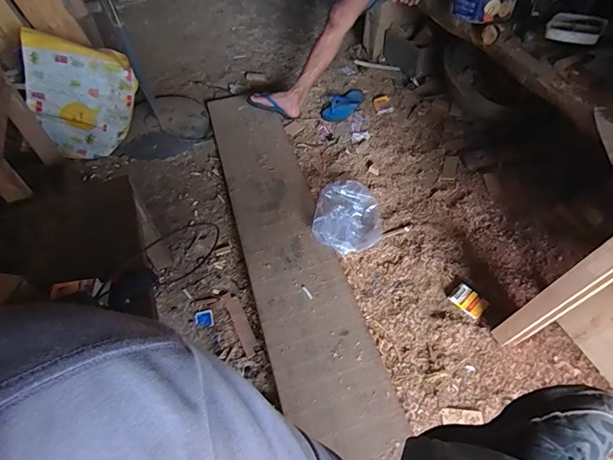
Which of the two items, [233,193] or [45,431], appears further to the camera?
[233,193]

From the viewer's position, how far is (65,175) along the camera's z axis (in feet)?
4.373

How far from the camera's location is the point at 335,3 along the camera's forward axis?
59.22 inches

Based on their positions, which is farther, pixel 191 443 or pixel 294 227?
pixel 294 227

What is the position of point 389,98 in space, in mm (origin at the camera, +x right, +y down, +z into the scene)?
(368, -579, 1712)

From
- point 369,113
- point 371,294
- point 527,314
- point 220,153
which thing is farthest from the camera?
point 369,113

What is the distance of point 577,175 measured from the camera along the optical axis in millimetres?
1239

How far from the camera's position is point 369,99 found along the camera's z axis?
5.634 feet

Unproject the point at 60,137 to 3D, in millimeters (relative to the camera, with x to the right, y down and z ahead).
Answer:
(-859, -324, 1359)

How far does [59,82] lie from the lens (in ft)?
4.087

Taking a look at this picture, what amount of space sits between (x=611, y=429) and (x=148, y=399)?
0.543m

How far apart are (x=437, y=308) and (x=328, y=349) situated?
0.340 metres

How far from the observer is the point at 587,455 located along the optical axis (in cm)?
44.5

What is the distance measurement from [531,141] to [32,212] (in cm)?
151.8

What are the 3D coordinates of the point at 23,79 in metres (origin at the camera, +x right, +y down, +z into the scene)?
(-0.911, -0.484, 1.252)

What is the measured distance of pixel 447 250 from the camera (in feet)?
3.987

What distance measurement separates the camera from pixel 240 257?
1236 mm

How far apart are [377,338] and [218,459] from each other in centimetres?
88.9

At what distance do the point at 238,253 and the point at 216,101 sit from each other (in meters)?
0.776

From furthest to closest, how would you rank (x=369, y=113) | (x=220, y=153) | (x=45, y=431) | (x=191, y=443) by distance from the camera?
1. (x=369, y=113)
2. (x=220, y=153)
3. (x=191, y=443)
4. (x=45, y=431)

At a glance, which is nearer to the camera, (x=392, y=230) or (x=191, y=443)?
(x=191, y=443)

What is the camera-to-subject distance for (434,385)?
3.211ft

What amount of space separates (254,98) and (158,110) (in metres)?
0.380
